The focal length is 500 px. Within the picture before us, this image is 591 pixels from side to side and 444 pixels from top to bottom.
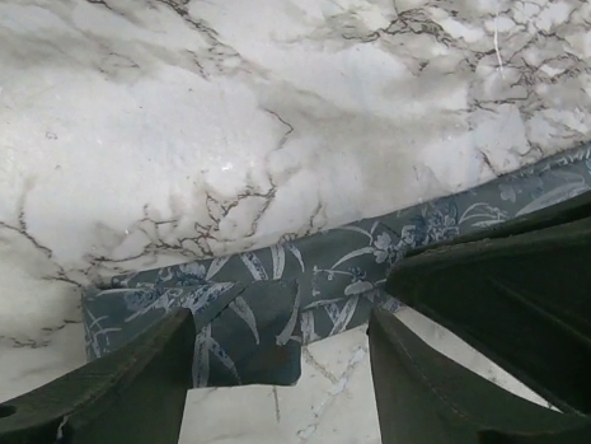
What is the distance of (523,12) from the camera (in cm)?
28.8

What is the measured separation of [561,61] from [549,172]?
74 mm

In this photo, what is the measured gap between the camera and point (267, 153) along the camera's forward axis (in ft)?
0.697

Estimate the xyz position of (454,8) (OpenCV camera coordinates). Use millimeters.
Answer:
(82, -110, 263)

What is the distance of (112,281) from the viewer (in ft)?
0.598

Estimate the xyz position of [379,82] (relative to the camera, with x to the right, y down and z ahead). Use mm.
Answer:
(40, -66, 240)

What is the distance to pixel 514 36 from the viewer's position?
28.5cm

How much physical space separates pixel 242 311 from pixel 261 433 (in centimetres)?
7.9

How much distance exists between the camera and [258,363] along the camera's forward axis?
0.164 metres

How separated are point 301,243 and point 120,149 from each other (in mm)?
80

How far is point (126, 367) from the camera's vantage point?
0.097 meters

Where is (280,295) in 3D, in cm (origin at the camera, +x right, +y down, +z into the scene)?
(-0.5, 2.5, 16.6)

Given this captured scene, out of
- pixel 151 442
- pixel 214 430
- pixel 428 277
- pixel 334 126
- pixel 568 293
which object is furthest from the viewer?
pixel 334 126

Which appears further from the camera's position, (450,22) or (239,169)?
(450,22)

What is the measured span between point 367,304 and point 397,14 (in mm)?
140

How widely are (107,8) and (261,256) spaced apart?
4.18 inches

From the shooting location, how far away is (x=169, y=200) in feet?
0.632

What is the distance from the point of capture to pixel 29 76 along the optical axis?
0.171 meters

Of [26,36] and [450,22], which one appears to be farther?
[450,22]

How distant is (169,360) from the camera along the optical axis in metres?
0.119

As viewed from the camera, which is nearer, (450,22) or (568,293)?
(568,293)

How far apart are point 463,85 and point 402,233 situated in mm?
95

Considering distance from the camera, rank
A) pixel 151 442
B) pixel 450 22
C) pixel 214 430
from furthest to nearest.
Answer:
pixel 450 22 → pixel 214 430 → pixel 151 442
